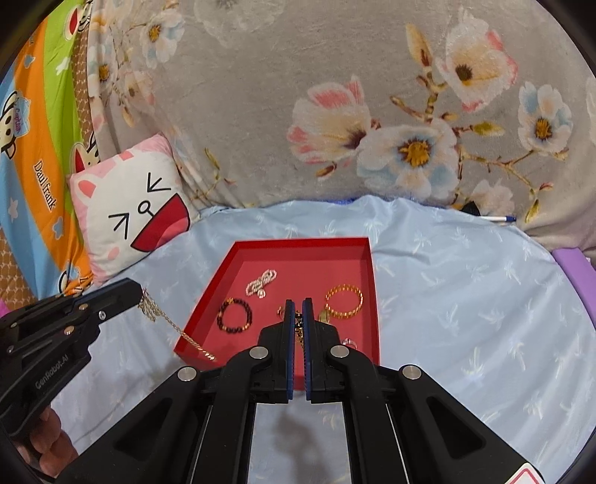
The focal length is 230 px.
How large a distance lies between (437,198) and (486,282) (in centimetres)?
23.2

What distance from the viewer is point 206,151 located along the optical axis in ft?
1.712

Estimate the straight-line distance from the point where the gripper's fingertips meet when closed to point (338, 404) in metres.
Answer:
0.164

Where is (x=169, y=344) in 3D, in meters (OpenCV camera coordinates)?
(-0.205, 0.149, 0.300)

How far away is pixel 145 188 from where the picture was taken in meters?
0.489

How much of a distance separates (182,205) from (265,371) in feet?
1.989

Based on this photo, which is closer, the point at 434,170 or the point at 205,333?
the point at 205,333

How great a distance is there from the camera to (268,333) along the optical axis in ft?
0.310

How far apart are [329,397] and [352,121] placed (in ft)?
1.447

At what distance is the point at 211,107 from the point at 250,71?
0.438ft

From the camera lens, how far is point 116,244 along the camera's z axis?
45.2cm

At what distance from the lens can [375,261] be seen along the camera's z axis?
1.272ft

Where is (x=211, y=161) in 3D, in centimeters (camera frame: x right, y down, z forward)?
(-23.1, -23.5, 54.2)

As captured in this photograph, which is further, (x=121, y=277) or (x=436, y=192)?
(x=121, y=277)

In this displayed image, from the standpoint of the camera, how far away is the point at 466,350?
22.1 cm

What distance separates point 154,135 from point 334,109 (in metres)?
0.562

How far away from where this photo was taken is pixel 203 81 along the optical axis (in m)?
0.373

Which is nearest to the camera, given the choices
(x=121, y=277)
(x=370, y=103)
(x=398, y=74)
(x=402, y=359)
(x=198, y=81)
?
(x=402, y=359)

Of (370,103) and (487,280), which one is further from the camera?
(370,103)

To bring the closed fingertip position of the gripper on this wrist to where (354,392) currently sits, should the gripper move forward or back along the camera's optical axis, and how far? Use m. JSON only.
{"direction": "back", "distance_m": 0.071}

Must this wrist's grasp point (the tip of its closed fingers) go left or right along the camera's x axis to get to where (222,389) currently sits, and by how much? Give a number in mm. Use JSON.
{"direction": "left", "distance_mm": 25}

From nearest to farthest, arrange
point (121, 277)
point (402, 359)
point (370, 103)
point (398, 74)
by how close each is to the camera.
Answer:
point (402, 359) < point (398, 74) < point (370, 103) < point (121, 277)

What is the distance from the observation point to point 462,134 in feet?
1.025

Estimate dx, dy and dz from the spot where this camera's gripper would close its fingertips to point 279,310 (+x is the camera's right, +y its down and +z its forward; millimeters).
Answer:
(-30, 53, 206)

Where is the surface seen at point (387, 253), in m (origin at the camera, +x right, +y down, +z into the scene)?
(0.156, 0.005, 0.391)

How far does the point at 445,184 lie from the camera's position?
409 mm

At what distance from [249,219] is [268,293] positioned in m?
0.246
